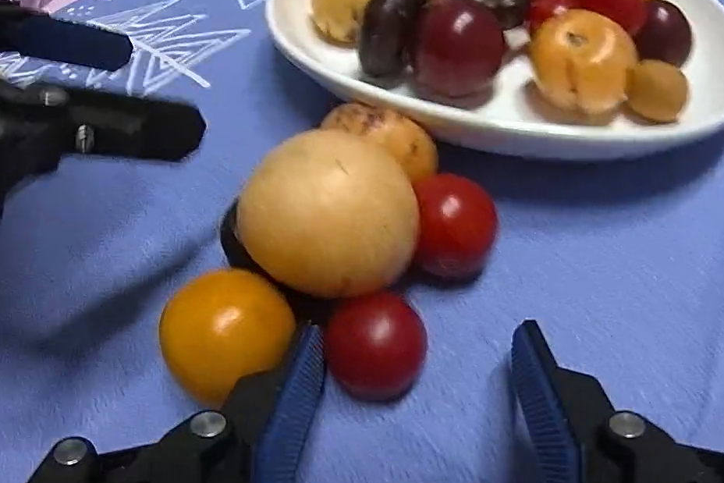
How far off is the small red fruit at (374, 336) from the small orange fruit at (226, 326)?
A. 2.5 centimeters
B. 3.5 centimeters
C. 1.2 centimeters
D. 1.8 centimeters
B
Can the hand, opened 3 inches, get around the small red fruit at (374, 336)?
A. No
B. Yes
B
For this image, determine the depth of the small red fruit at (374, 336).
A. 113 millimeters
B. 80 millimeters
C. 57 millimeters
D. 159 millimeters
A
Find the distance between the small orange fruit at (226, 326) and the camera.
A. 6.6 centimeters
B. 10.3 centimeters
B
